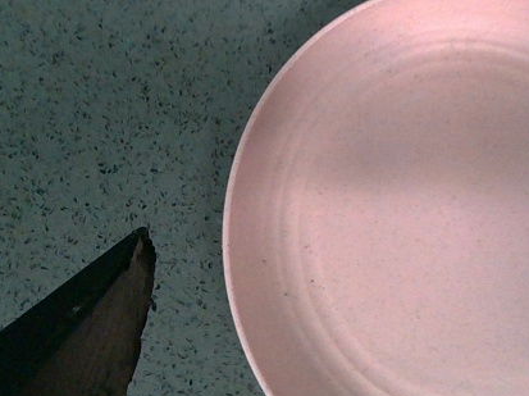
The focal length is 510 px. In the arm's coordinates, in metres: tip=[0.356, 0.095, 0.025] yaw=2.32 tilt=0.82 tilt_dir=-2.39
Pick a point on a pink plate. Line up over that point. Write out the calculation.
Pink plate: pixel (429, 158)
Spot straight below the gripper: (330, 275)
Offset right in the image ≈ 0.045 m
Offset up in the image ≈ 0.053 m
Image right, in the arm's axes = (cos(yaw), sin(yaw)) = (cos(2.32), sin(2.32)) = (-0.681, 0.732)
Image up, in the arm's axes = (-sin(yaw), cos(yaw)) = (-0.732, -0.681)
Move = offset right × image right + offset up × image up = 0.045 × (-0.681, 0.732) + 0.053 × (-0.732, -0.681) = (-0.069, -0.003) m
New position = tip + move = (0.356, 0.095) + (-0.069, -0.003) = (0.287, 0.092) m
Length of the move = √((-0.069)² + (-0.003)²) = 0.069 m
Already lined up (within 0.02 m)? 0.069 ≥ 0.02, so no
